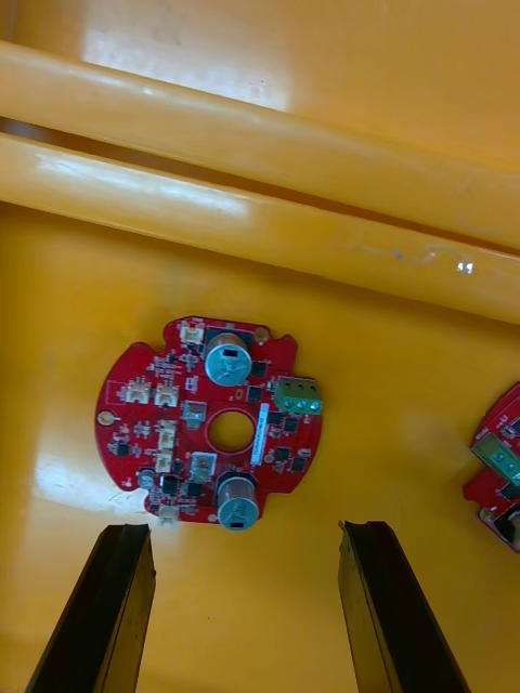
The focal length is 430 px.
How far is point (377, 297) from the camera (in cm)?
16.5
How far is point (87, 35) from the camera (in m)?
0.147
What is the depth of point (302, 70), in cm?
14.6
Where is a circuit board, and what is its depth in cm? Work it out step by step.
Pixel: (154, 422)
Endpoints: (96, 407), (318, 436)
Size in pixels = √((318 - 96)² + (436 - 407)²) = 224 px
Physical size ≈ 9.2 cm
Distance = focal length · physical size / size in pixels = 430 · 9.2 / 224 = 17.7 cm
